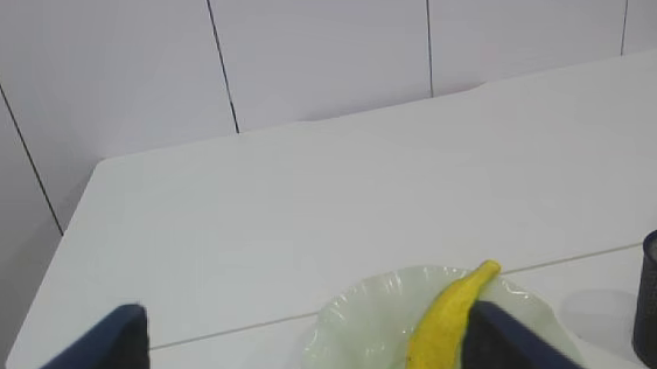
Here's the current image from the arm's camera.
- the banana @ x=441, y=357 lateral position vs fingertips: 11.8 centimeters to the right
- forward end effector travel left to the banana @ x=441, y=357: 29.4 centimeters
- the banana @ x=441, y=357 vertical alignment error from the gripper's centerline, hand camera: 22.5 centimeters down
